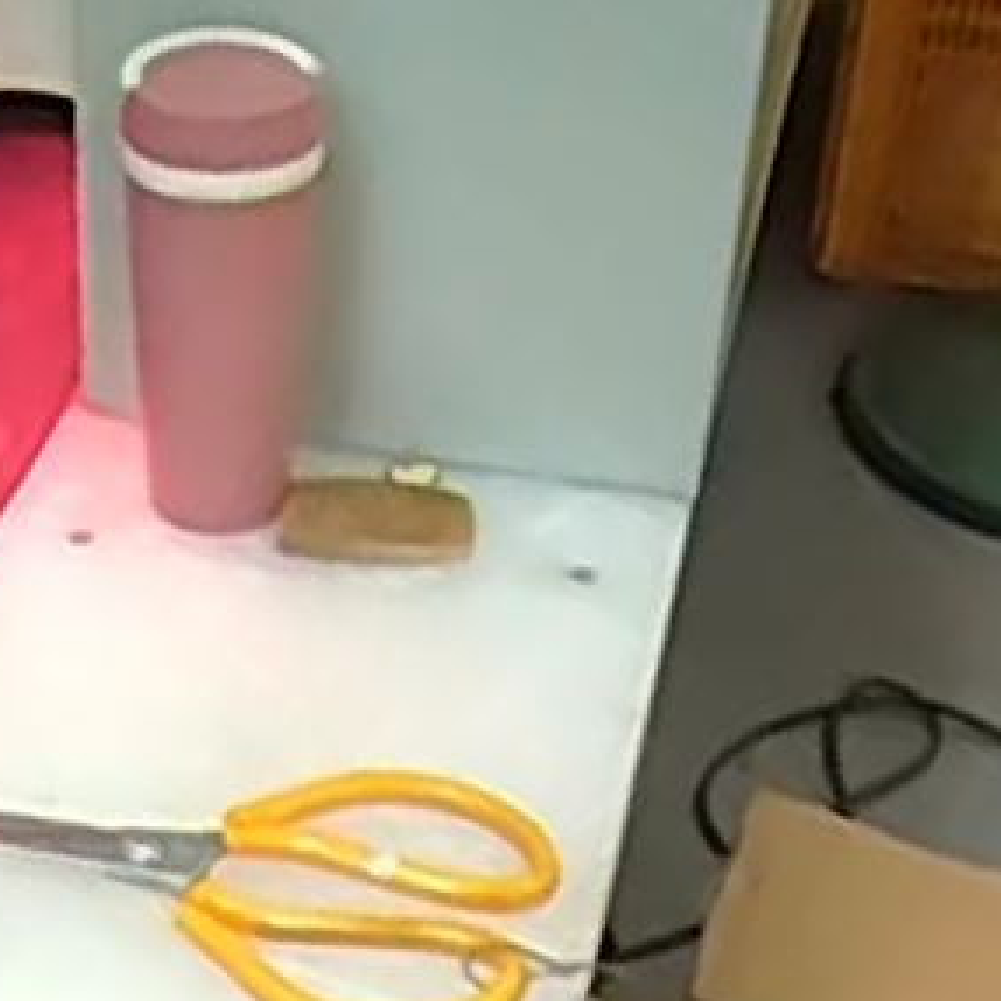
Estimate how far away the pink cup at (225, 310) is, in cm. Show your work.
Endpoints: (225, 25), (225, 533)
Real span ≈ 17.5 cm
Span in the image = 533 - 25 = 508 px
Focal length ≈ 2540 px
Distance = focal length · real span / span in the image = 2540 · 17.5 / 508 = 87.5 cm
